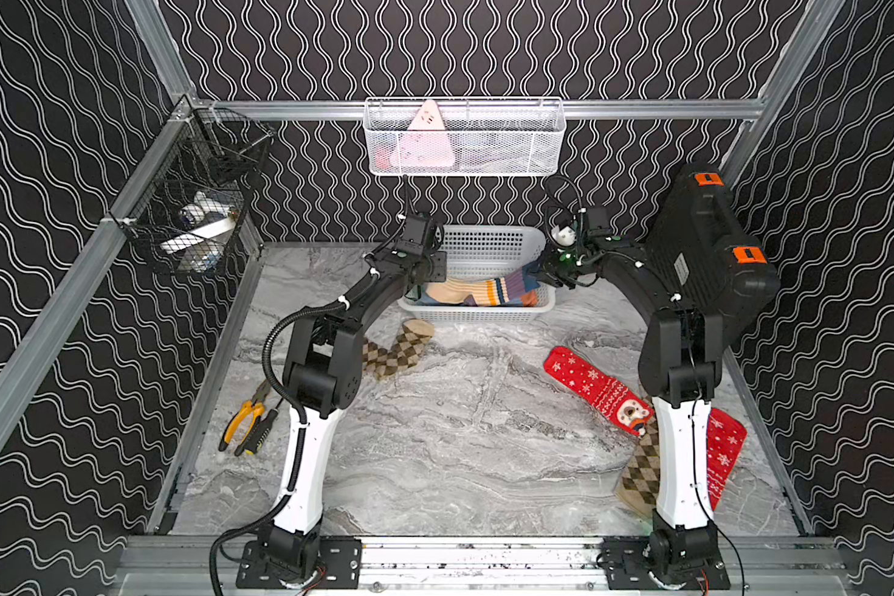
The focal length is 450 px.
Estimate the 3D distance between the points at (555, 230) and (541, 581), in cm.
67.1
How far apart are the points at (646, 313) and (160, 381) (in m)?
0.88
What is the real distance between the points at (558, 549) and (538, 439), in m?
0.19
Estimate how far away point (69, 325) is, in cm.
61.5
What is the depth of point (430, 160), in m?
0.90
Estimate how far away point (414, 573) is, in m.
0.76
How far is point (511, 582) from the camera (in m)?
0.75
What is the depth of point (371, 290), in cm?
68.2
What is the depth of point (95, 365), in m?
0.70
